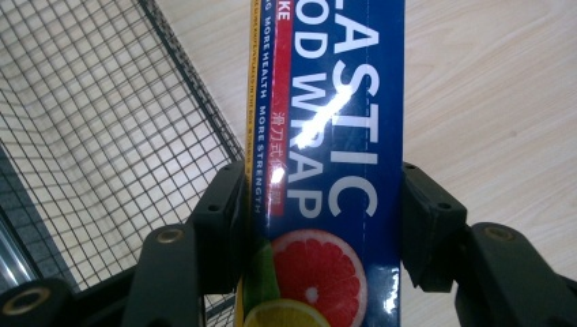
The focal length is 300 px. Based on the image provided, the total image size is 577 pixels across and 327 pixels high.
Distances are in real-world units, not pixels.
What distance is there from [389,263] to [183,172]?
0.718 feet

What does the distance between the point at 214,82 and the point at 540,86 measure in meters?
0.290

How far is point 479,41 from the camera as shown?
25.9 centimetres

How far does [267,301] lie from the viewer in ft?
0.263

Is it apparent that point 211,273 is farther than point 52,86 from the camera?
No

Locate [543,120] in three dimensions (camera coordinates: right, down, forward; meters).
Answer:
(0.227, -0.038, 0.260)

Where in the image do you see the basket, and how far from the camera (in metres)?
(102, 128), 0.260 metres

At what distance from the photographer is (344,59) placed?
8.9 cm

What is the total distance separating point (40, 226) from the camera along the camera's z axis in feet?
0.835

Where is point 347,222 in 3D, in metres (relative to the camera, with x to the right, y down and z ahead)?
(0.017, 0.017, 0.084)

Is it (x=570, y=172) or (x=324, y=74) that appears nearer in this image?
(x=324, y=74)

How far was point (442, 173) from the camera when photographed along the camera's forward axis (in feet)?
0.860

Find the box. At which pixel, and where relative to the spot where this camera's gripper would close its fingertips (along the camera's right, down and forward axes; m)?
(334, 157), offset (0.004, -0.009, -0.027)

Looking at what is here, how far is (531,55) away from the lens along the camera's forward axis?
25.9cm

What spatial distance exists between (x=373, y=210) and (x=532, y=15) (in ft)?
0.967

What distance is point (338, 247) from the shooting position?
0.082 meters

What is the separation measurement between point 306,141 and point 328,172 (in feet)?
0.036

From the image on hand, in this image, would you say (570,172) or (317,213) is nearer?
(317,213)

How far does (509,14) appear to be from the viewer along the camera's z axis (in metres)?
0.258
